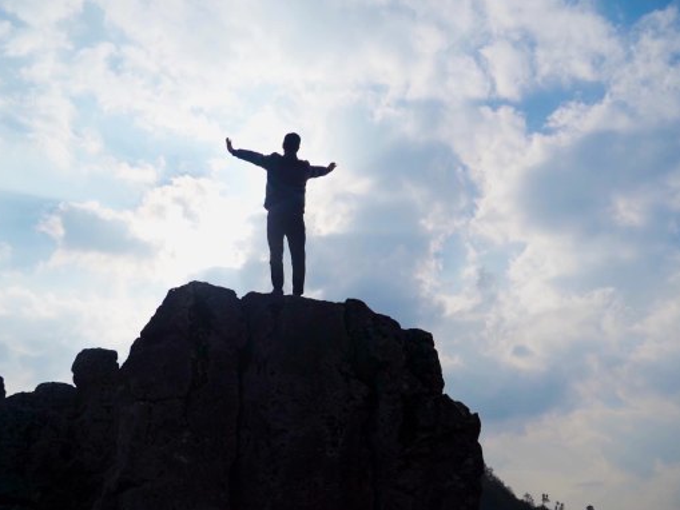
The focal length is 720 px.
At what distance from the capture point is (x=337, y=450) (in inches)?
358

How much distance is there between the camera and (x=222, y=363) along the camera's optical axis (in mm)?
9399

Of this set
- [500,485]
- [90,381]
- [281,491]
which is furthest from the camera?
[500,485]

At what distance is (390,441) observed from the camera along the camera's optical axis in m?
9.42

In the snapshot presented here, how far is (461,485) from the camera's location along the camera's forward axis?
959cm

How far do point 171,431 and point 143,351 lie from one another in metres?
1.17

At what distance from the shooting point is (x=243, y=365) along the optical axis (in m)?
9.56

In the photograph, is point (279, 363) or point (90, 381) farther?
point (90, 381)

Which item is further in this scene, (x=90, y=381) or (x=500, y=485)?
(x=500, y=485)

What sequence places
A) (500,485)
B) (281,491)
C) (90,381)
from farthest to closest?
(500,485), (90,381), (281,491)

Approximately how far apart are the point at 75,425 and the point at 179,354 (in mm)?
3645

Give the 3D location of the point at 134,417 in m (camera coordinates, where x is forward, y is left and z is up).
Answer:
(8.80, 2.55, -2.02)

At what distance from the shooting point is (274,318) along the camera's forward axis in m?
9.76

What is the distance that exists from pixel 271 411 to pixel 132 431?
173cm

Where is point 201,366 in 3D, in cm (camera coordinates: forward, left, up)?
(922, 180, -145)

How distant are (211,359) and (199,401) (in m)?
0.59

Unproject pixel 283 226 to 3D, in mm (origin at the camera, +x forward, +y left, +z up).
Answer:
(11677, 918, 467)

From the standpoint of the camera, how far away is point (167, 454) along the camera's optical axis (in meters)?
8.60

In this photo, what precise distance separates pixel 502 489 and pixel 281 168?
29478 mm

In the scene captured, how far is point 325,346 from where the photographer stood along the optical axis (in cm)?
965

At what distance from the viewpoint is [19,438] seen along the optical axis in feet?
36.4

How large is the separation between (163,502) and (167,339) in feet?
6.72

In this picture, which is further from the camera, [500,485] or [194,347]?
[500,485]
